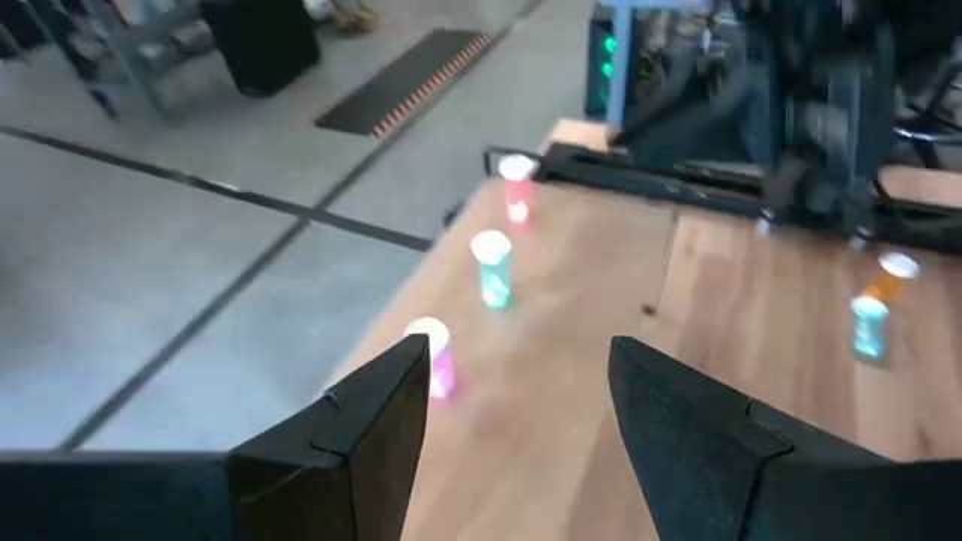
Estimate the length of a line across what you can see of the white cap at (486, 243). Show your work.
Real size ≈ 2.9 cm
Edge pixels: (477, 234), (503, 259)
Apparent size = √((503 - 477)² + (259 - 234)²) = 36 px
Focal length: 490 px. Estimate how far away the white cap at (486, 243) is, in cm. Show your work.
Distance = focal length · real size / apparent size = 490 · 2.9 / 36 = 39.5 cm
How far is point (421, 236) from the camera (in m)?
1.992
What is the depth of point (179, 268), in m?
2.015
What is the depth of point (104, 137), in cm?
292.1
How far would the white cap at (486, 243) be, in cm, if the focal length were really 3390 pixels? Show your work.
Distance = focal length · real size / apparent size = 3390 · 2.9 / 36 = 273.1 cm
